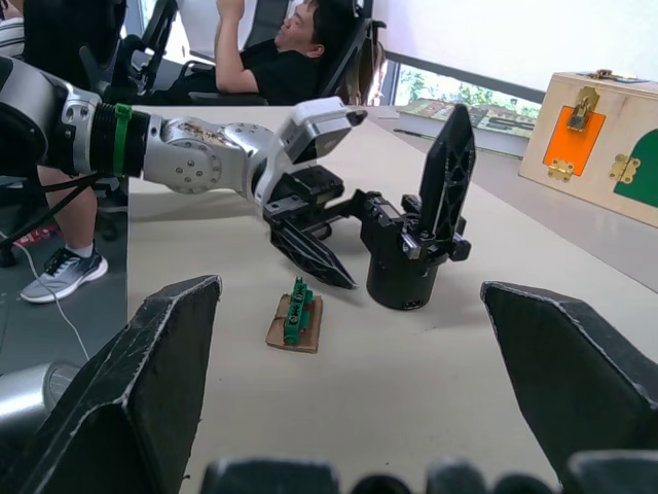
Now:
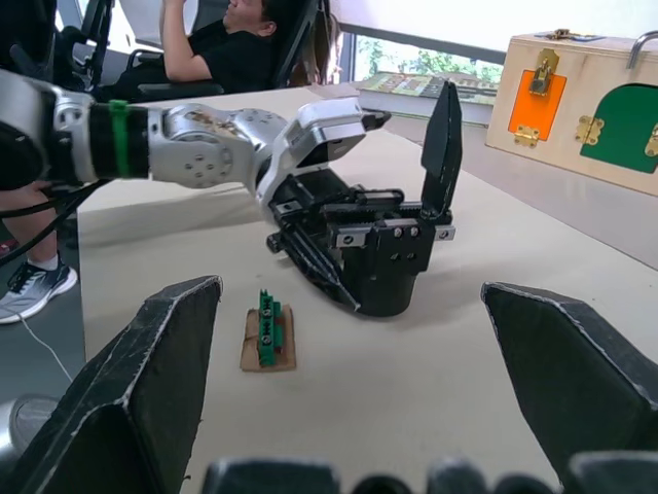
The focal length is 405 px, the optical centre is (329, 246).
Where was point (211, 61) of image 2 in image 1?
[259, 76]
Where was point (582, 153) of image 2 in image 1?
[616, 191]
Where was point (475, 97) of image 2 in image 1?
[512, 129]
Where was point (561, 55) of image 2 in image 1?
[602, 94]
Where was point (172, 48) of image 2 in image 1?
[224, 62]
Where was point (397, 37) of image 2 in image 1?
[440, 69]
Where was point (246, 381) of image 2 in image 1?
[269, 358]
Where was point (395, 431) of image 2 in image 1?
[407, 417]
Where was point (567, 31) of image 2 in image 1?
[609, 72]
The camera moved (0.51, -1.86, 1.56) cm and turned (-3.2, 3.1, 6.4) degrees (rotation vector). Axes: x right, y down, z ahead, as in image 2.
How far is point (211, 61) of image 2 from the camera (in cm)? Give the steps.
In image 1: (259, 76)
Lens distortion: small
With the camera's turn undone = (259, 76) rotated by (3.2, -3.1, -6.4) degrees = (214, 57)
Shift in y = 57 - 61 = -4 px, too small to triangulate
Depth: about 118.5 cm
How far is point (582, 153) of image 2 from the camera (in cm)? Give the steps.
In image 1: (616, 191)
Lens distortion: small
With the camera's turn undone = (616, 191) rotated by (3.2, -3.1, -6.4) degrees = (578, 140)
Shift in y = 140 - 153 = -13 px
Pixels from centre = 140 - 246 = -106 px
Depth = (focal length * move down - pixels from centre * move ahead) / shift = (405 * (-1.86) - (-106) * 1.56) / (-13) = (-753.3 - (-165.36)) / (-13) = -587.94 / (-13) = 45.2 cm
